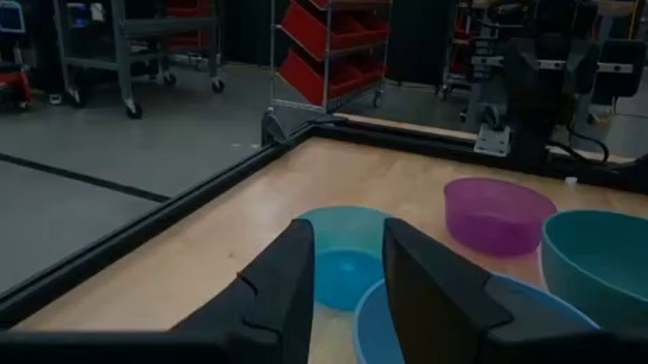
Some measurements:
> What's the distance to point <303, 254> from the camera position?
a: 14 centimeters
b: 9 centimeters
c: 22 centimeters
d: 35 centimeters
b: 9 centimeters
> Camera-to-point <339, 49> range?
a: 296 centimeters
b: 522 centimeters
a: 296 centimeters
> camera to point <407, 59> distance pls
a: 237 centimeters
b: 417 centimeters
b: 417 centimeters
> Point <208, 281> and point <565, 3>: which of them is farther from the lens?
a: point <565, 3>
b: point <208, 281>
a: point <565, 3>
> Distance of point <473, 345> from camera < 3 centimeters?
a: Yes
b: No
b: No
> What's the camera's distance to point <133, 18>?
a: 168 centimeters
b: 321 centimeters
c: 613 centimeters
b: 321 centimeters
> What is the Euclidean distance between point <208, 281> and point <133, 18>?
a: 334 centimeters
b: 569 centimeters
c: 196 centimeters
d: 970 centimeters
a: 334 centimeters
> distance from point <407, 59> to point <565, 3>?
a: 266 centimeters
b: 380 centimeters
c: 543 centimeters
b: 380 centimeters
